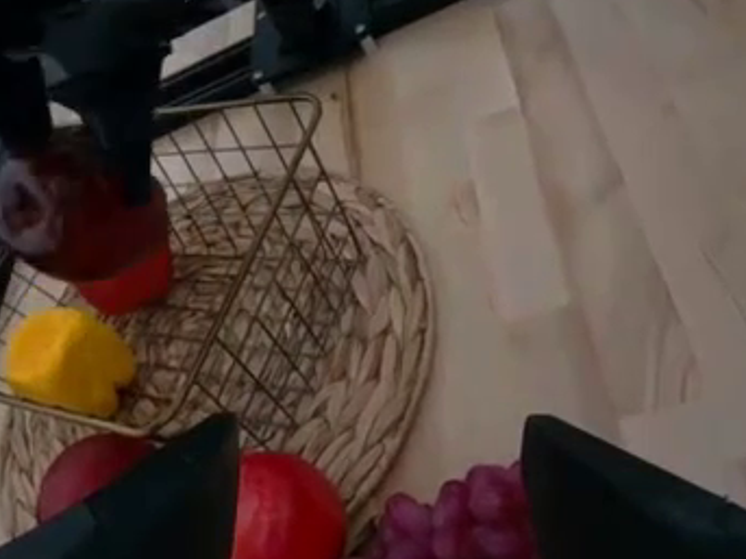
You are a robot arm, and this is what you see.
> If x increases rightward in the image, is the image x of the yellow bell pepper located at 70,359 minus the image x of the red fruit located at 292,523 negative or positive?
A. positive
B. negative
B. negative
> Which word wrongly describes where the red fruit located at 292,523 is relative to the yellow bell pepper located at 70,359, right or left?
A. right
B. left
B. left
